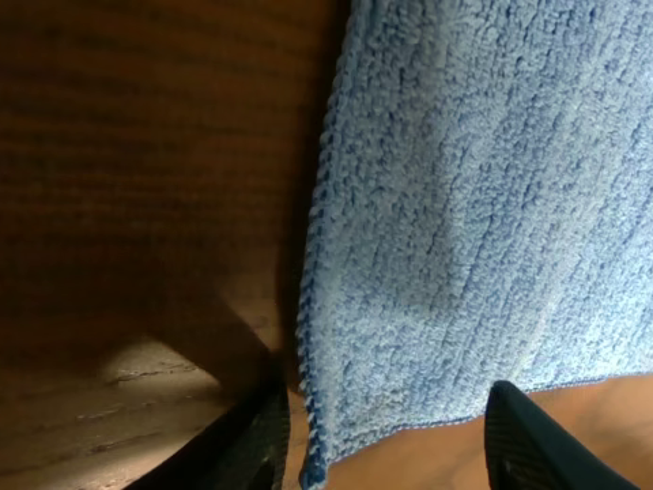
The blue cloth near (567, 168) right of the gripper?
=> yes
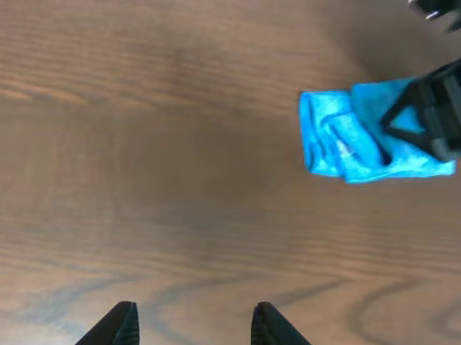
The blue cloth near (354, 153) right of the gripper?
=> yes
